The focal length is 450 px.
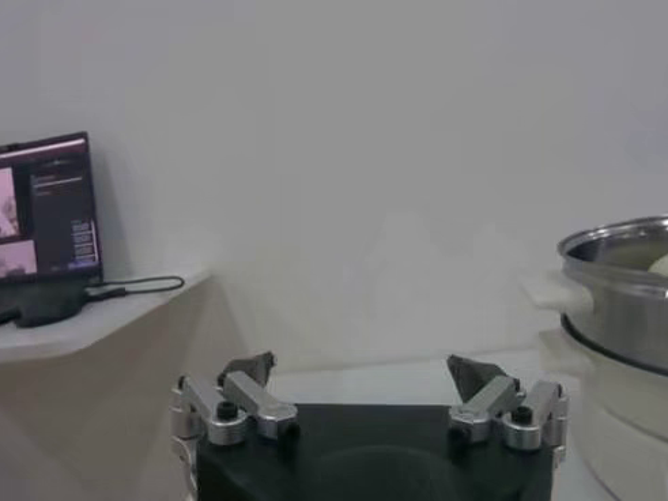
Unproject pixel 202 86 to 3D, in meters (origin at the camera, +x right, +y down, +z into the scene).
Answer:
(-0.217, -0.270, 0.743)

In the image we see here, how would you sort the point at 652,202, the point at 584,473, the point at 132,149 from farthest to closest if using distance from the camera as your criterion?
1. the point at 132,149
2. the point at 652,202
3. the point at 584,473

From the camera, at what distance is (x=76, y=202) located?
774 mm

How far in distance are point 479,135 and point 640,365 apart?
437 mm

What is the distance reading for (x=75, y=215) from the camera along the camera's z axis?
775 mm

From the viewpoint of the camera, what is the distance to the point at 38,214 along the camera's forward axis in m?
0.786

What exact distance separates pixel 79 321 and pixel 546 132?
687 millimetres

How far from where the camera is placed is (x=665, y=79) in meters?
0.627

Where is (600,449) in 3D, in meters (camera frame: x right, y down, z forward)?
(0.245, 0.182, 0.400)

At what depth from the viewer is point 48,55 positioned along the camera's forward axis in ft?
2.563

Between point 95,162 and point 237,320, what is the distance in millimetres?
372

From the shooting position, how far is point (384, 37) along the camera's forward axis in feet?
2.248

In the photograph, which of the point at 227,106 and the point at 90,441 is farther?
the point at 90,441

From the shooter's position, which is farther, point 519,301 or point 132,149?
point 132,149

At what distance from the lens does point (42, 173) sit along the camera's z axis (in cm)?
78.2

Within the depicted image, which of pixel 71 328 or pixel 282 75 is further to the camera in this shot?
pixel 282 75

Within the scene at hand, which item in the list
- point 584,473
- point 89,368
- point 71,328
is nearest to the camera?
point 584,473

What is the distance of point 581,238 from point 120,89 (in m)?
0.742

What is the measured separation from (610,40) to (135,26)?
0.742m

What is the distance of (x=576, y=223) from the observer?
675mm

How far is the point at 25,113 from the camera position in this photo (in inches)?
31.66

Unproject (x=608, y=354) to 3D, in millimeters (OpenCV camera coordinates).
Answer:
(225, 85, 358)

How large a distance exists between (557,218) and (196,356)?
2.146 ft
